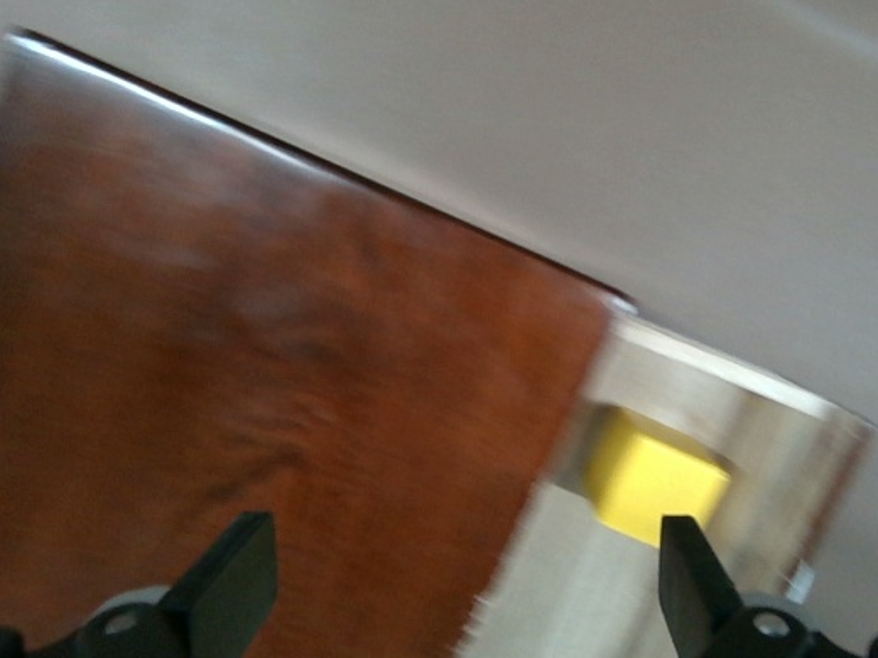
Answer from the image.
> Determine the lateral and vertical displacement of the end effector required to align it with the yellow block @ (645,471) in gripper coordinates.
It's 2.9 in to the right and 1.2 in down in the gripper's frame.
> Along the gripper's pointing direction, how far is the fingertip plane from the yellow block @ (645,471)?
It's 5.6 in.
